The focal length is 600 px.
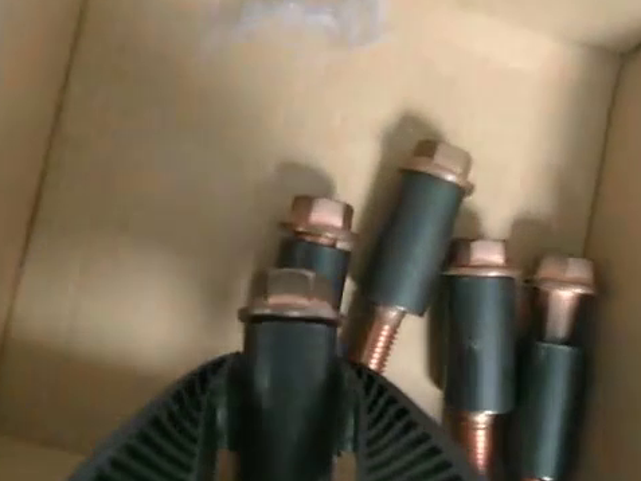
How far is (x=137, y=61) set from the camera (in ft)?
0.564

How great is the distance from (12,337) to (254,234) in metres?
0.070

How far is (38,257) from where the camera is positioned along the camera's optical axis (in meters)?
0.165

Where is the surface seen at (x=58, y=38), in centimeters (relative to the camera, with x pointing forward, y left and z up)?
(15.8, 6.7, 5.2)

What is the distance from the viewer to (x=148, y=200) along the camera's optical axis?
0.169 m

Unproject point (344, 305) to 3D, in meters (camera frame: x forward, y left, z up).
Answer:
(0.172, -0.007, -0.019)

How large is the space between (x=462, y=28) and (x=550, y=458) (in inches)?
4.86

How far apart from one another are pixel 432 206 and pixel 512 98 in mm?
47

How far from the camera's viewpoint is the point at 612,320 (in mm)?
154

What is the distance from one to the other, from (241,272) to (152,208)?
0.030 m

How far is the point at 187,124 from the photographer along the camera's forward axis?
6.77 inches

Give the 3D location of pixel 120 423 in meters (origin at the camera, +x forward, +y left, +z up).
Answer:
(0.163, 0.054, -0.050)

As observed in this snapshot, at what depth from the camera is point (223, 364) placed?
12.2cm

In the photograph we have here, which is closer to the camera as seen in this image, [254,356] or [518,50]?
[254,356]

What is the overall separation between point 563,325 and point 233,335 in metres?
0.090

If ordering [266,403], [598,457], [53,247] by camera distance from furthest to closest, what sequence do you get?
[53,247]
[598,457]
[266,403]

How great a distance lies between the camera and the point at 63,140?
16.8 cm

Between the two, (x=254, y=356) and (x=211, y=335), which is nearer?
(x=254, y=356)

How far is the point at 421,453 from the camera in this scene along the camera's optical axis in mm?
96

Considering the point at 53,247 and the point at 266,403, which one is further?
the point at 53,247

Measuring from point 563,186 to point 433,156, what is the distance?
46 mm

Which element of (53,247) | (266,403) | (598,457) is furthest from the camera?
(53,247)

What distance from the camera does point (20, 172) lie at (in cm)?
15.1
